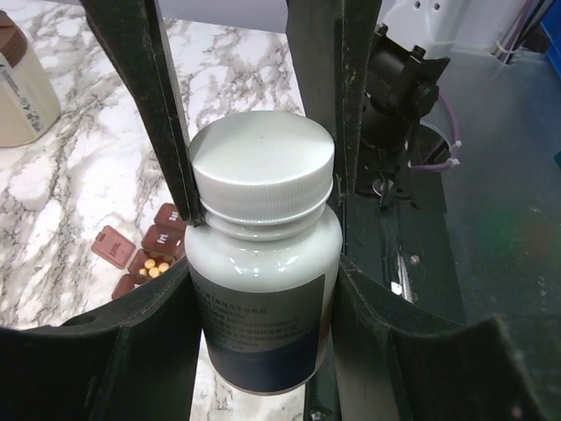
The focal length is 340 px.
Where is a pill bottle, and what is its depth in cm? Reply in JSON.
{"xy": [264, 253], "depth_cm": 9.1}
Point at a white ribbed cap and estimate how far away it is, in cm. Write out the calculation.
Pixel: (264, 162)
Endpoints: (194, 167), (332, 167)
Span in the image = 332 - 194 = 138 px
Physical span ~ 3.4 cm
Distance from the camera = focal length * physical span / span in the image = 340 * 3.4 / 138 = 8.4 cm
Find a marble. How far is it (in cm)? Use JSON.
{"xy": [90, 175], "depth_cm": 40.6}
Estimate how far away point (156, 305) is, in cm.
8.7
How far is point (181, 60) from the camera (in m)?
0.546
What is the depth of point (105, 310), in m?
0.082
